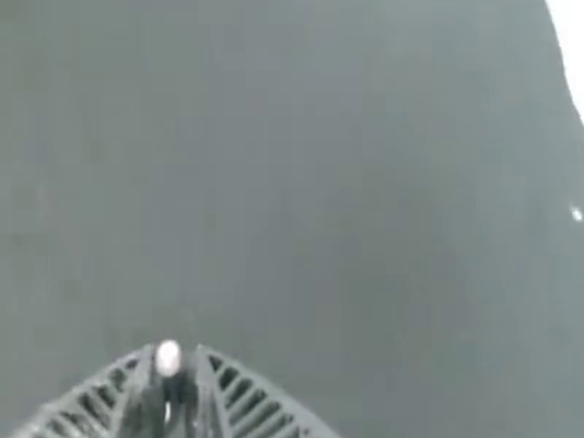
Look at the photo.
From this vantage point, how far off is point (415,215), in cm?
approximately 37.1 centimetres
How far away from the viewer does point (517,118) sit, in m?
approximately 0.416 metres
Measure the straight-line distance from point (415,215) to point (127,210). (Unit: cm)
approximately 15.6 centimetres
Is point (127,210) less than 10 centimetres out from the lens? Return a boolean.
false
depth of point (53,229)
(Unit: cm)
approximately 30.2 centimetres
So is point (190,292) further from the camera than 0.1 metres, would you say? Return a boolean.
true
